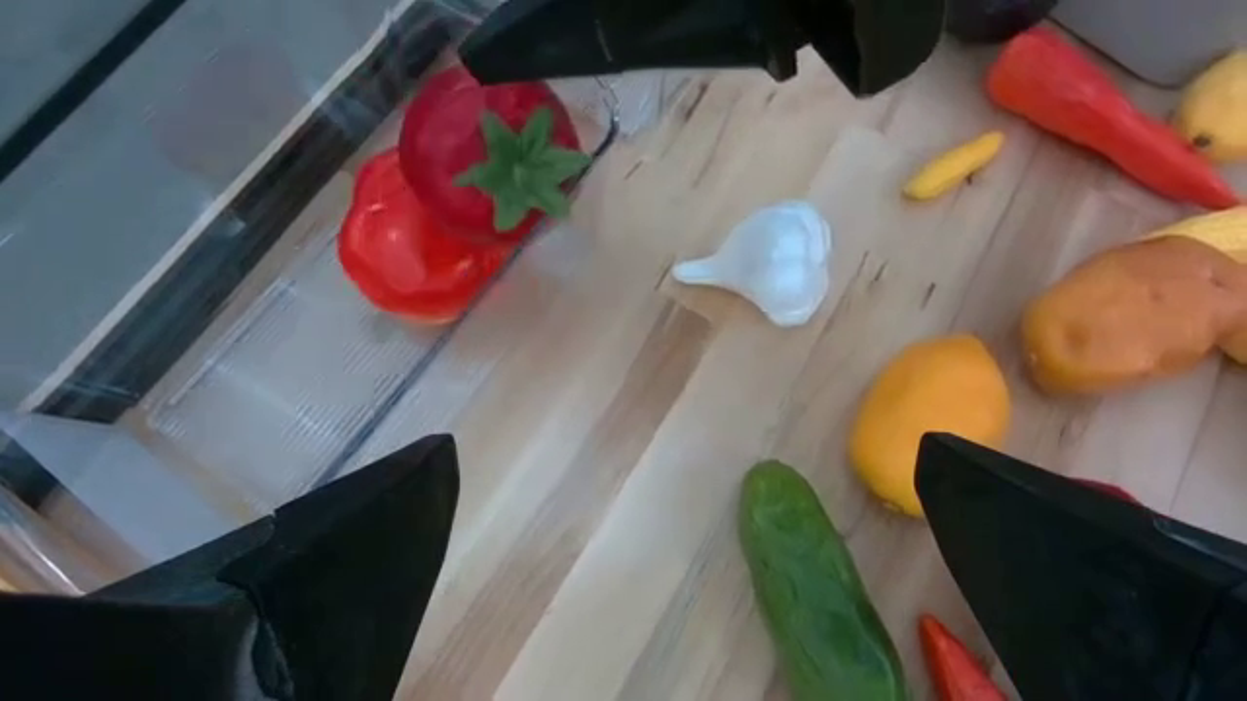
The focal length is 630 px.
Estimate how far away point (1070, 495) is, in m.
0.080
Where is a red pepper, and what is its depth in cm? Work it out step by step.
Pixel: (421, 271)
Opposite edges: (353, 203), (474, 299)
Span in the image = √((474 - 353)² + (299 - 203)²) = 154 px
True span ≈ 6.6 cm
Depth = focal length × true span / span in the image = 630 × 6.6 / 154 = 27.0 cm
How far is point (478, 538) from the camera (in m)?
0.286
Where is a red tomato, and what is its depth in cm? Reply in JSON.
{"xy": [443, 148], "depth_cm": 21.8}
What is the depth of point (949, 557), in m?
0.098
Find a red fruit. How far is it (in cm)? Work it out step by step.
Pixel: (491, 156)
Opposite edges: (399, 139), (575, 173)
Span in the image = √((575 - 399)² + (173 - 139)²) = 179 px
True span ≈ 6.7 cm
Depth = focal length × true span / span in the image = 630 × 6.7 / 179 = 23.6 cm
